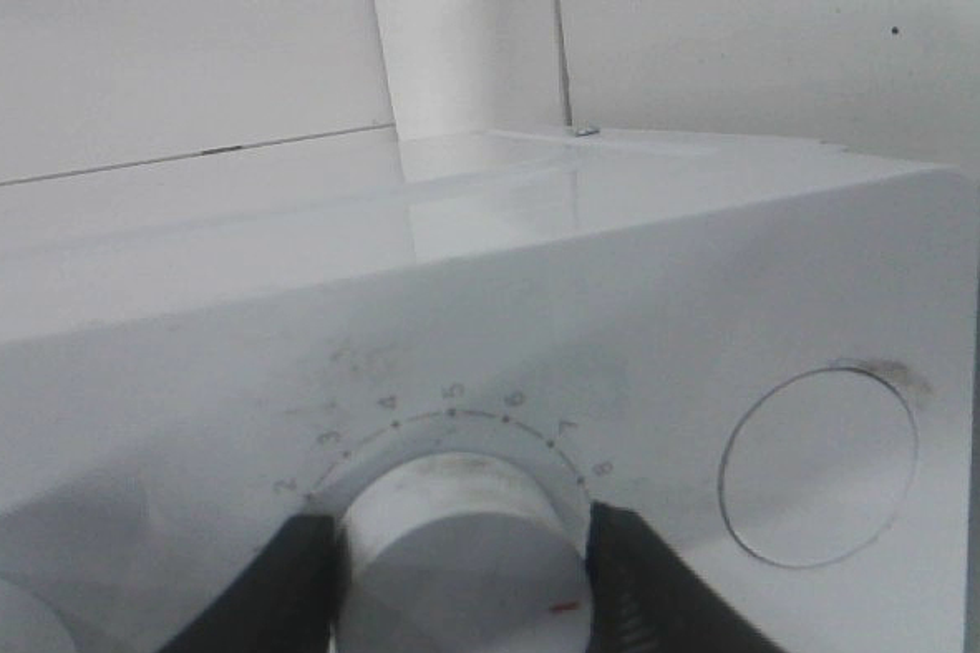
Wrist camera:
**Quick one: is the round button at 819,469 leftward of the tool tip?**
No

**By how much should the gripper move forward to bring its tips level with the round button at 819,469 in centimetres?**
2.0 centimeters

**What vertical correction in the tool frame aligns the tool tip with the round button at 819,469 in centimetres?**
0.7 centimeters up

